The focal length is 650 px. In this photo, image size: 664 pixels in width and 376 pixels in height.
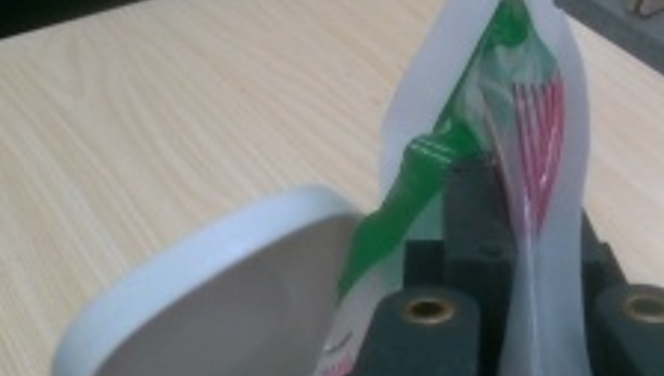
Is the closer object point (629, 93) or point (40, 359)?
point (40, 359)

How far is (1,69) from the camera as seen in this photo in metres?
0.447

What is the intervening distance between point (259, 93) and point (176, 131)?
0.195 feet

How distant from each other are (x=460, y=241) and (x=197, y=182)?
31.4 cm

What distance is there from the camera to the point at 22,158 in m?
0.394

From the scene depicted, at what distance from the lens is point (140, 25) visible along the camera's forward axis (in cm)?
48.2

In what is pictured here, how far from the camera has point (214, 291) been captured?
0.128m

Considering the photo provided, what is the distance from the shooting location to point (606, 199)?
377 mm

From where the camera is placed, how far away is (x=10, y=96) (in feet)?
1.411

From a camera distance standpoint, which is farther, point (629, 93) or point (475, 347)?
point (629, 93)

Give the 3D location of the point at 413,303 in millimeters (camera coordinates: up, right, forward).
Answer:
(-13, 9, 73)

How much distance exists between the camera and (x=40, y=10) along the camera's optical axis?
81.6 cm

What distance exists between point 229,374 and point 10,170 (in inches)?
11.45

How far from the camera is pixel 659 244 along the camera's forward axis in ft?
1.158

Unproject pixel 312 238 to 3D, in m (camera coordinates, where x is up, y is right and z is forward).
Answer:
(-0.010, -0.003, 0.138)

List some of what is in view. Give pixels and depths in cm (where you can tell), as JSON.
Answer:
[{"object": "white round lid", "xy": [211, 330], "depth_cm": 13.6}, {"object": "pouch", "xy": [520, 122]}]

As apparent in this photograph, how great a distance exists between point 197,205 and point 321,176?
0.232 feet

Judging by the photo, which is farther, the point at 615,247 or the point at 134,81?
the point at 134,81
